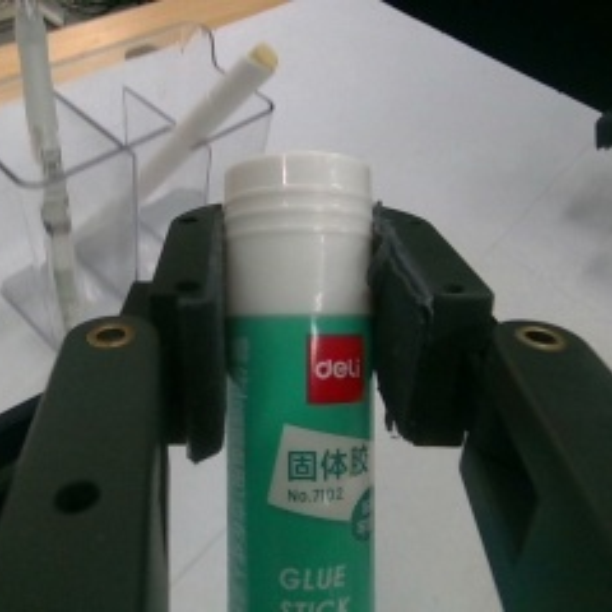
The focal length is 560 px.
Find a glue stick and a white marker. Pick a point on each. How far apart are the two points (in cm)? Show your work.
Glue stick: pixel (299, 383), depth ≈ 9.4 cm
White marker: pixel (210, 121), depth ≈ 22.1 cm
Difference across the image ≈ 9.1 cm
Depth difference = 22.1 − 9.4 = 12.7 cm
Total distance = √(difference across the image² + depth difference²) = √(9.1² + 12.7²) = 15.6 cm
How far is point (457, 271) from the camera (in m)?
0.086
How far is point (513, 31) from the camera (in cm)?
107.4
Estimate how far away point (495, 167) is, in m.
0.408
